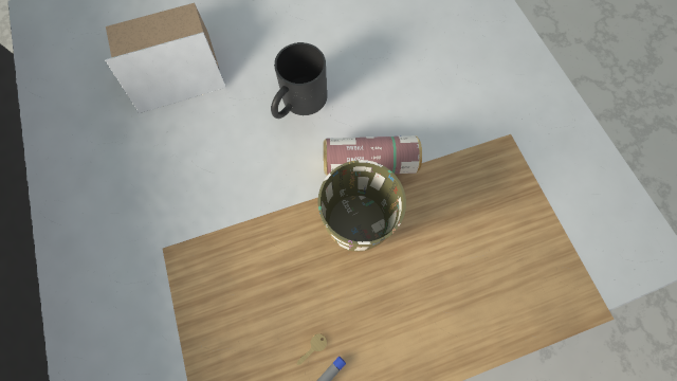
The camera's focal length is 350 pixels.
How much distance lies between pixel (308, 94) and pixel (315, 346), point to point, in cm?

About 33.6 centimeters

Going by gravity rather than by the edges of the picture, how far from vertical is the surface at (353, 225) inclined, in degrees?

About 90 degrees

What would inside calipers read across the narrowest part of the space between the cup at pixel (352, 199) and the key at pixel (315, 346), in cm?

About 11.1 centimeters

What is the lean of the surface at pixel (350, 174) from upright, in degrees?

About 3 degrees

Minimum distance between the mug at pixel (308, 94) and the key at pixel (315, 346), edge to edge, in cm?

About 29.9 centimeters

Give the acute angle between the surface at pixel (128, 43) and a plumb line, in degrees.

About 90 degrees

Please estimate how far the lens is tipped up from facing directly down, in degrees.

About 18 degrees

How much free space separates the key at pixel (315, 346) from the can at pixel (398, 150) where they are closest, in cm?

About 20.8 centimeters

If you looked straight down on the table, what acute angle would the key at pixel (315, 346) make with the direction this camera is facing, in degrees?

About 37 degrees

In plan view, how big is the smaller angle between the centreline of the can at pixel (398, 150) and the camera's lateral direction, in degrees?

About 2 degrees

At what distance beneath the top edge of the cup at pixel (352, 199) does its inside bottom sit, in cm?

About 10.2 centimeters

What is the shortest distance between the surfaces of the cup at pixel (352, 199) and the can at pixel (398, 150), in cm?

About 1.8 centimeters

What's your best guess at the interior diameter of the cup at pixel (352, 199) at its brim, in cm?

About 9.3 centimeters

